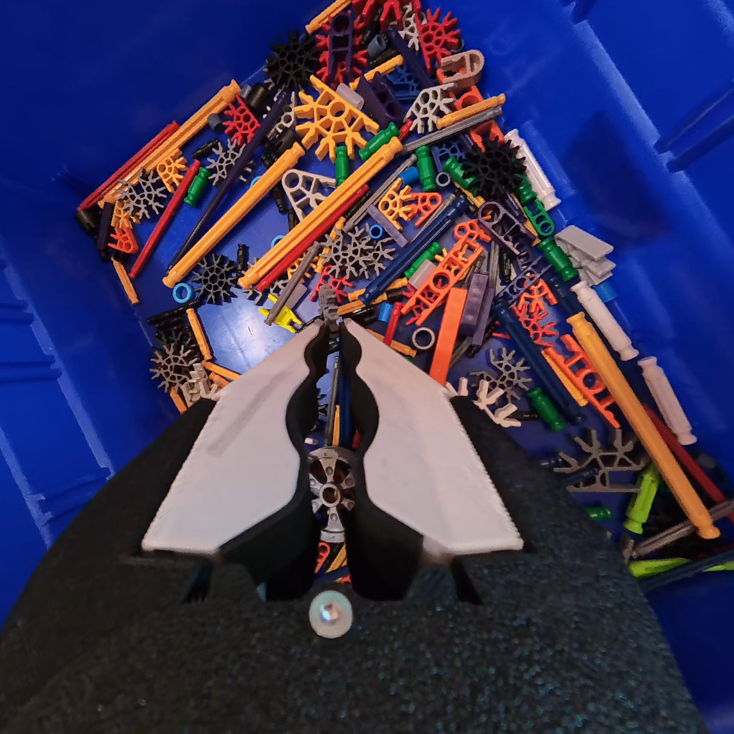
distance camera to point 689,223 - 108 millimetres.
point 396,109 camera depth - 155 millimetres.
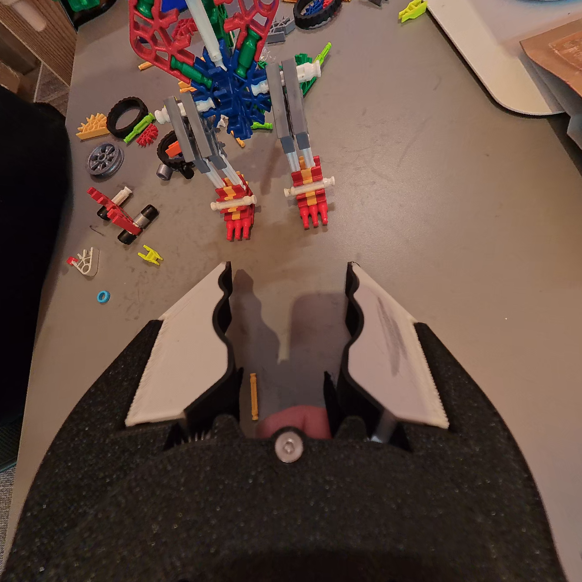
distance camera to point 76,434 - 57 millimetres.
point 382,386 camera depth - 68 millimetres.
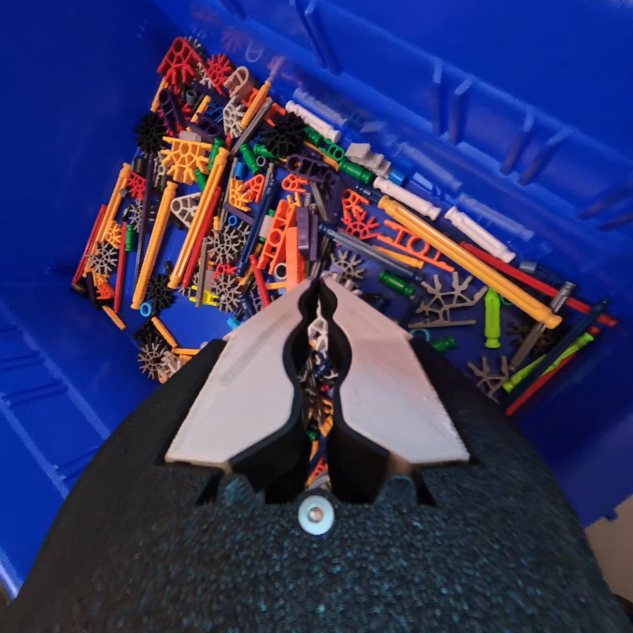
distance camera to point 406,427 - 70 millimetres.
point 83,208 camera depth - 206 millimetres.
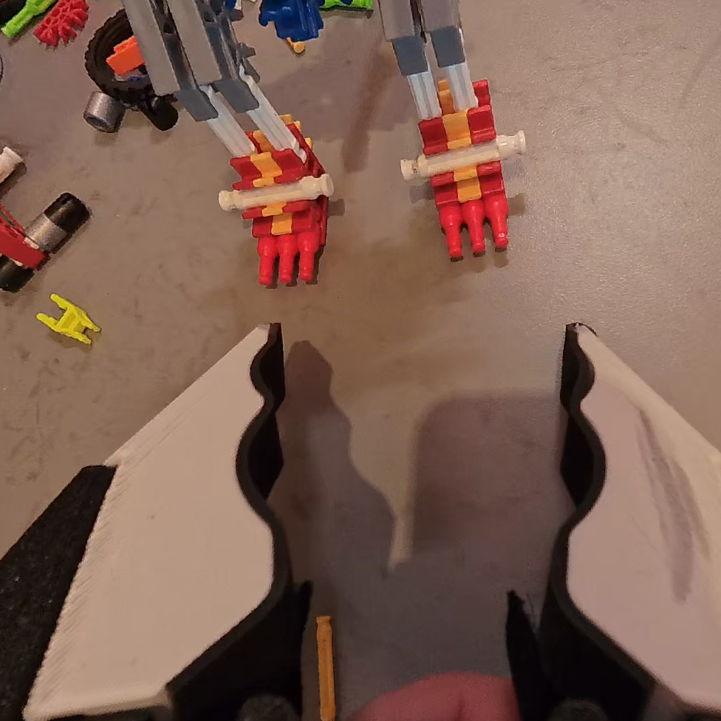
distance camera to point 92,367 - 197 millimetres.
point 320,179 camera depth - 168 millimetres.
